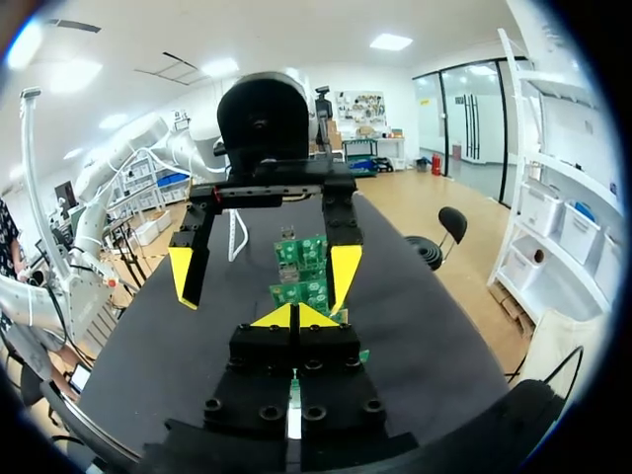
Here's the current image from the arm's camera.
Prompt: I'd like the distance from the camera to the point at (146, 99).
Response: About 2.84 m

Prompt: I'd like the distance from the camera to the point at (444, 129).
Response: About 3.10 m

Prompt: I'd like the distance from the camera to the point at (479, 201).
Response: About 2.21 m

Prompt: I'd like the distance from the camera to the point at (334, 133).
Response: About 3.23 m

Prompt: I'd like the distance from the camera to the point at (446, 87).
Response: About 2.63 m

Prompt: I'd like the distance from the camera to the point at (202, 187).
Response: About 0.16 m

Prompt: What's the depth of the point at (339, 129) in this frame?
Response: About 3.77 m

